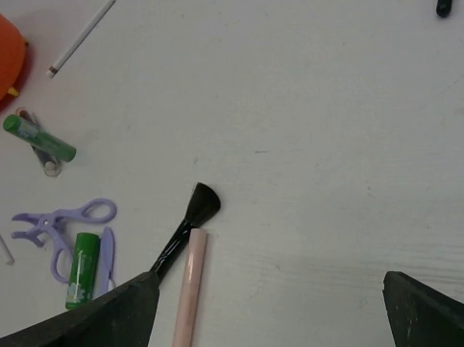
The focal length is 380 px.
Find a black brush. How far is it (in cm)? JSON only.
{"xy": [204, 205], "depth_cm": 30.3}
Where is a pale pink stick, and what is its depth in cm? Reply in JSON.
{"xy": [188, 298], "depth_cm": 28.3}
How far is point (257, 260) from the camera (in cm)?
28.0
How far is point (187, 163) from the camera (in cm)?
33.6
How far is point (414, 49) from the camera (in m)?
0.284
